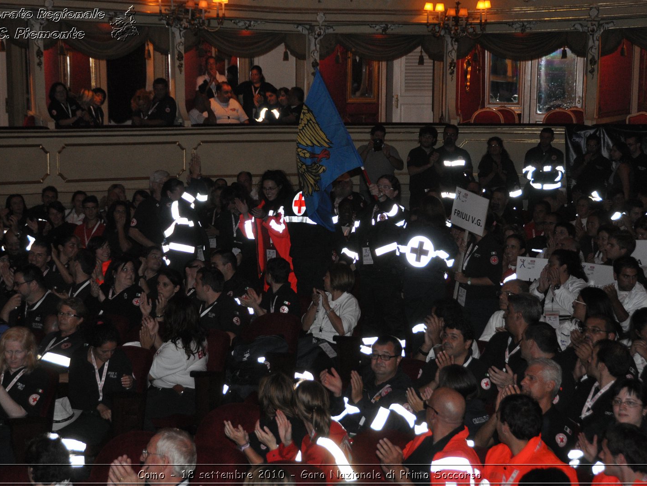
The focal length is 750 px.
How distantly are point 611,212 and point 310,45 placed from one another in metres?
7.16

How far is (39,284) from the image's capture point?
641 cm

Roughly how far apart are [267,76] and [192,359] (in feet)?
42.5

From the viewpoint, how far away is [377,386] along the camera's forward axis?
4.87 meters

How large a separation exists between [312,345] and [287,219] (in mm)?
1800

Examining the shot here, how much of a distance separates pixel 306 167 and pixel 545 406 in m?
3.48

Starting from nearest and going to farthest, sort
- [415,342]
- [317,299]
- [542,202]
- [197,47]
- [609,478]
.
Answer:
[609,478], [317,299], [415,342], [542,202], [197,47]

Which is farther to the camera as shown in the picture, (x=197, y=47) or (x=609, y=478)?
(x=197, y=47)

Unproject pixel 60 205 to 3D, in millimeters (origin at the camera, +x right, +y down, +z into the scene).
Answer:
(-3323, -466, 9395)

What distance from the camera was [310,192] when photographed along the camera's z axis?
7069 mm

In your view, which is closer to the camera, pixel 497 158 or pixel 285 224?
pixel 285 224

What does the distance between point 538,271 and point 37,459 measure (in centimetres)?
459

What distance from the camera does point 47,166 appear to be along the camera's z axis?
12085 mm

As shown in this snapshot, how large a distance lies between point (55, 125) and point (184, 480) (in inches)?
386

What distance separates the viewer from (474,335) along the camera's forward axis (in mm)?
5423

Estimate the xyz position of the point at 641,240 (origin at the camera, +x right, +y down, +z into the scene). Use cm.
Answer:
(299, -2, 711)

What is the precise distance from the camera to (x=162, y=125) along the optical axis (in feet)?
42.7

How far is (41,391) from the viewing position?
4.94m

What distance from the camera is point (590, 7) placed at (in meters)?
14.1

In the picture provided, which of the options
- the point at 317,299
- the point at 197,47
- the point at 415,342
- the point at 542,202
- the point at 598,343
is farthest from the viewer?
the point at 197,47

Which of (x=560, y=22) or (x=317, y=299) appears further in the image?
(x=560, y=22)

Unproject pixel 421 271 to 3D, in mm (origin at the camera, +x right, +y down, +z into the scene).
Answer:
(913, 268, 6994)

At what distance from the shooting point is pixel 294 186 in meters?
14.1
